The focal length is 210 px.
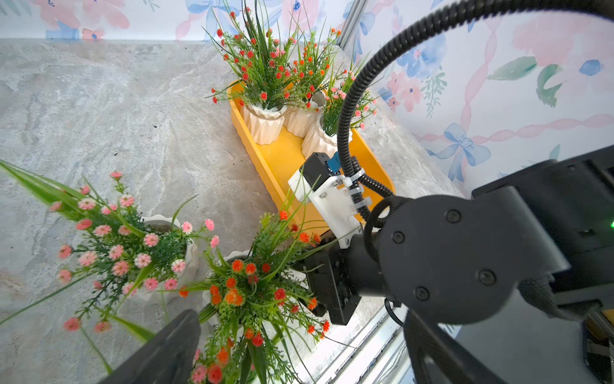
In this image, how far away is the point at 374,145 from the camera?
610mm

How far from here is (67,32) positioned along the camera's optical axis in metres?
0.423

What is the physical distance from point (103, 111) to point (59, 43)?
17.2 centimetres

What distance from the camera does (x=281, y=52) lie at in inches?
14.37

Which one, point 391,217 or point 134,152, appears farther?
point 134,152

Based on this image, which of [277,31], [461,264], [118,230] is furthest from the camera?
[277,31]

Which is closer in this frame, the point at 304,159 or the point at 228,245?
the point at 228,245

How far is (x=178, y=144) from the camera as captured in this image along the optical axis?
1.297ft

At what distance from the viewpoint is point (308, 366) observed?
1.012 feet

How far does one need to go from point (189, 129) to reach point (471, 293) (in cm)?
46.6

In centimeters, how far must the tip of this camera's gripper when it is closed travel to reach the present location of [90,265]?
17.8

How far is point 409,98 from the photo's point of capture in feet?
2.438

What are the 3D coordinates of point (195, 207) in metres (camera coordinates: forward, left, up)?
(0.354, 0.176, -0.019)

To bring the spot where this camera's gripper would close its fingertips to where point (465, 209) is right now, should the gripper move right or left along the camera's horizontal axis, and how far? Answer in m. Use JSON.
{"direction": "right", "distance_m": 0.069}

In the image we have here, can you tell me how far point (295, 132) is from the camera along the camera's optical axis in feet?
1.644

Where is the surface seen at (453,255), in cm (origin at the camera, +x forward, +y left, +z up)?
(9.0, -6.3, -2.3)

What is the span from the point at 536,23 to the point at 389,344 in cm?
71.4

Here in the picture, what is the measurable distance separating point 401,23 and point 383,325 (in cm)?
81.5

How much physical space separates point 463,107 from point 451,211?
72.8 centimetres

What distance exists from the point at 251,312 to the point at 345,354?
0.745ft

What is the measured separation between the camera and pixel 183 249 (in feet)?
0.617

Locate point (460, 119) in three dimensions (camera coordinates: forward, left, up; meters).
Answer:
(0.653, -0.483, 0.216)

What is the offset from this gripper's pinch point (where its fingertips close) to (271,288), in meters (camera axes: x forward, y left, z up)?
(0.094, 0.028, -0.026)

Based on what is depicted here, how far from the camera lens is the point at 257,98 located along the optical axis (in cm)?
37.4

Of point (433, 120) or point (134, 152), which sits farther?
point (433, 120)

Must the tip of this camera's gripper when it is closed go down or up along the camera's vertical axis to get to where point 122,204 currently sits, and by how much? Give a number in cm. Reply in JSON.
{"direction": "up", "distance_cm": 4.4}

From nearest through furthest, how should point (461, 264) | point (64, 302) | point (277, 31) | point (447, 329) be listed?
point (461, 264)
point (64, 302)
point (447, 329)
point (277, 31)
